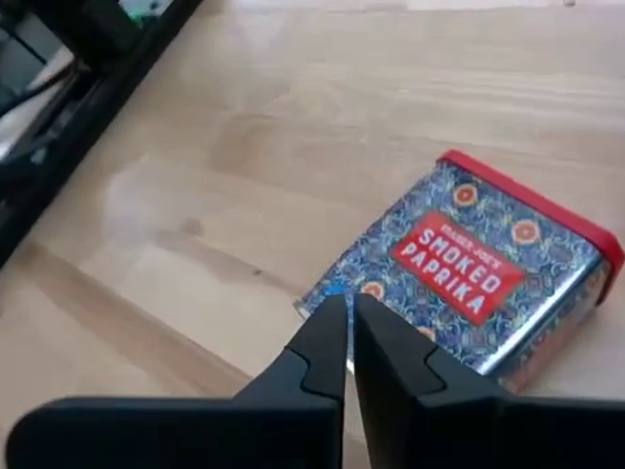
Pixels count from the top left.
[INFO] estimated depth of the red-topped paprika tin at (475,282): 12.6 centimetres.
[INFO] pixel (194,54) range from camera: 34.8 centimetres.
[INFO] far object pixel (145,184) vs pixel (237,236): Pixel (145,184).
[INFO] closer one (pixel (180,81), pixel (573,198)): Pixel (573,198).
[INFO] estimated depth of pixel (344,20): 28.8 centimetres.
[INFO] depth at pixel (43,141): 31.5 centimetres.
[INFO] est. distance pixel (237,236) to the red-topped paprika tin at (475,282): 14.0 centimetres.
[INFO] real distance pixel (43,141) to pixel (194,54): 13.6 centimetres.
